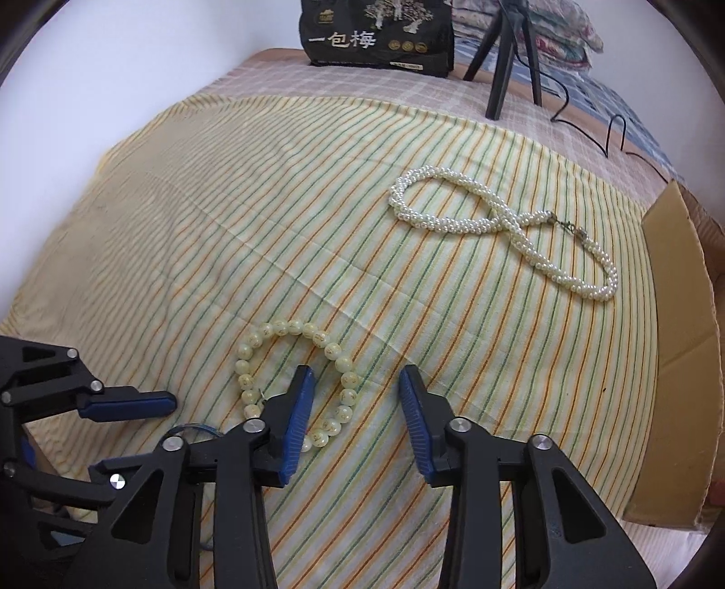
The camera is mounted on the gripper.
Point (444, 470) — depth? That's 0.064 metres.
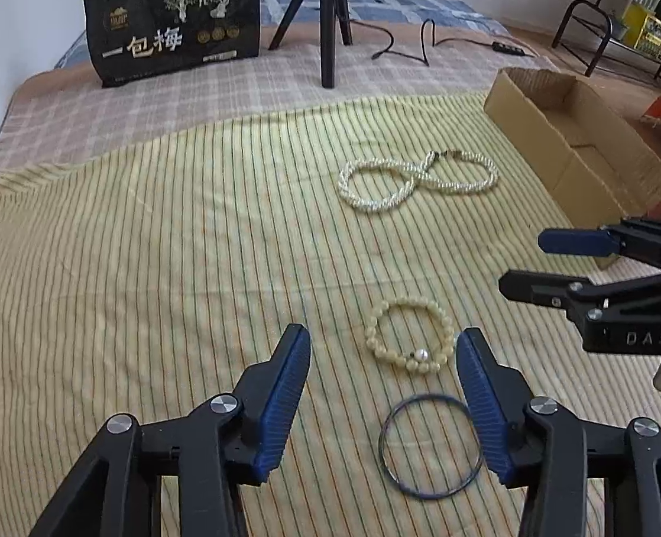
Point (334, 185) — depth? That's 0.311 metres.
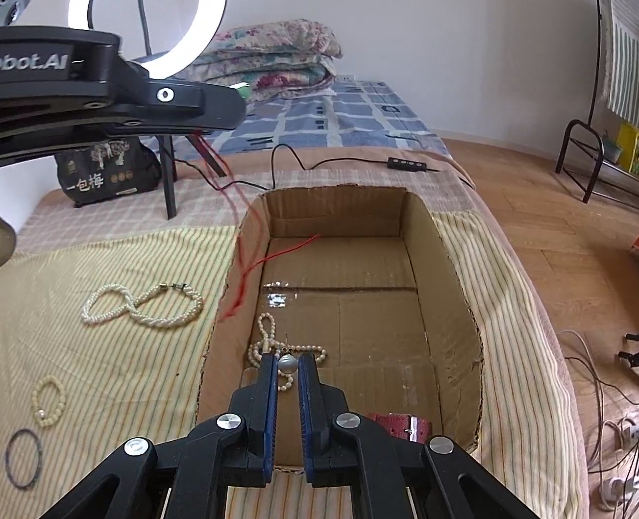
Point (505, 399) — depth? That's 0.199 metres.
